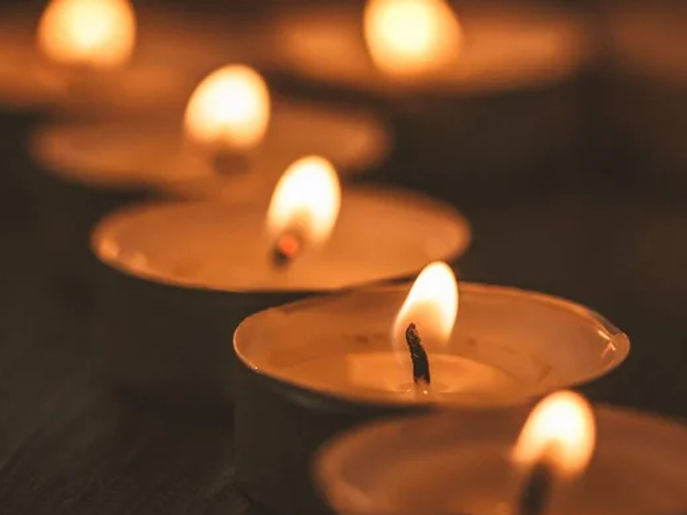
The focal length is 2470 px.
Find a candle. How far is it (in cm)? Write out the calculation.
Position in the image: (245, 273)
Edges: (100, 325), (443, 204)
Size in pixels = sqrt((443 - 100)**2 + (325 - 204)**2) = 364 px
Real size ~ 3.9 cm
Distance from the camera = focal length * real size / size in pixels = 2470 * 3.9 / 364 = 26.5 cm
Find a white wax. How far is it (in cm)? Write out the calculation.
Position in the image: (459, 373)
Edges: (235, 347), (628, 347)
Size in pixels = 628 - 235 = 393 px
Real size ~ 3.8 cm
Distance from the camera = focal length * real size / size in pixels = 2470 * 3.8 / 393 = 23.9 cm
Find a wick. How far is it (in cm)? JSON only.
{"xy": [418, 356], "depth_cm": 23.4}
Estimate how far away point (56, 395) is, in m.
0.260
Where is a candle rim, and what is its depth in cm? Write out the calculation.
Position in the image: (466, 290)
Edges: (236, 353), (628, 337)
Size in pixels = sqrt((628 - 236)**2 + (353 - 337)**2) = 392 px
Real size ~ 3.6 cm
Distance from the camera = focal length * real size / size in pixels = 2470 * 3.6 / 392 = 22.7 cm
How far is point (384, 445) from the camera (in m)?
0.214
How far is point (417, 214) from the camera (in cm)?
27.2
